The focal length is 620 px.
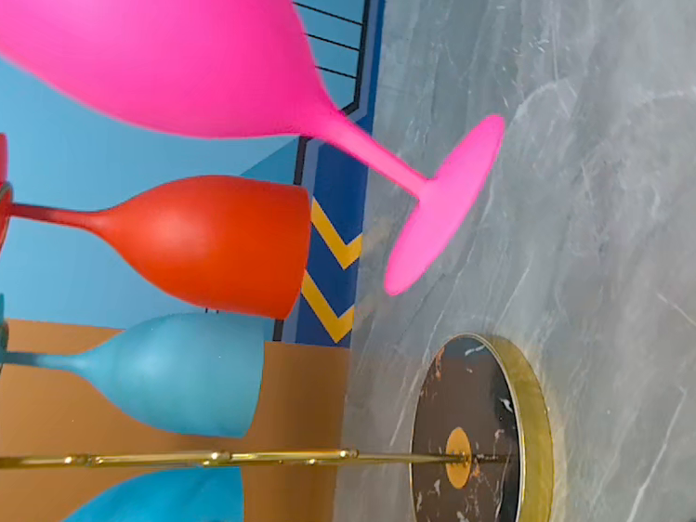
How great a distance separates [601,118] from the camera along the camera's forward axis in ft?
1.145

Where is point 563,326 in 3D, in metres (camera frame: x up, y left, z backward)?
(-0.036, -0.130, -0.362)

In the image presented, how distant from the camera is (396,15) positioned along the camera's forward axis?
73.6cm

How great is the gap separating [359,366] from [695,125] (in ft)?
1.538

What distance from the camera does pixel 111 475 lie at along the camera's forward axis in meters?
0.692

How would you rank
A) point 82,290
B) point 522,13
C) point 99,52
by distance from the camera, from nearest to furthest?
point 99,52 < point 522,13 < point 82,290

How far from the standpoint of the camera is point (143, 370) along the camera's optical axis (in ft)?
1.492

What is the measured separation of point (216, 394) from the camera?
46.0 centimetres

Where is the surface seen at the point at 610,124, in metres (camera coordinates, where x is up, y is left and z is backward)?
(0.075, -0.155, -0.342)

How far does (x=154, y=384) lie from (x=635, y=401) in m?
0.309

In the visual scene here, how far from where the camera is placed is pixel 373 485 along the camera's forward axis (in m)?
0.611

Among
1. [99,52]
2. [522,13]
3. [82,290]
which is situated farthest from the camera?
[82,290]

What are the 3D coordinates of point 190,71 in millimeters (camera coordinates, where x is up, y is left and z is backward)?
(54, 45, -194)

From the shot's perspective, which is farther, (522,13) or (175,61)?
(522,13)

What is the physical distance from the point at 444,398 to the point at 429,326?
9.6 cm

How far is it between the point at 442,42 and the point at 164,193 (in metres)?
0.329

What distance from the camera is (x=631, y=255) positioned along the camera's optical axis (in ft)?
1.030

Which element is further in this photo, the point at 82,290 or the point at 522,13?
the point at 82,290

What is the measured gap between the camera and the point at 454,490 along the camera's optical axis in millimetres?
422

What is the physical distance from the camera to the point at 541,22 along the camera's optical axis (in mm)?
427

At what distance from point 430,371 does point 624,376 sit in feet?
0.616

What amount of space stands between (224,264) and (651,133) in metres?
0.251
